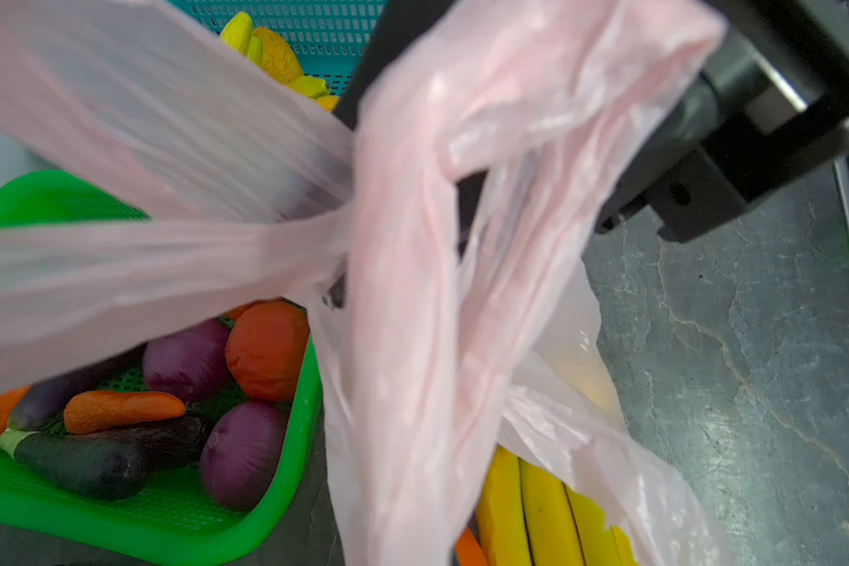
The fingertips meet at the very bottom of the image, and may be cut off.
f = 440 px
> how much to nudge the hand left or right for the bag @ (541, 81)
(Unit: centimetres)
Just about 1.8 centimeters to the right.
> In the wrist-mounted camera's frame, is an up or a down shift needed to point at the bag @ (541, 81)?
Up, in its own frame.
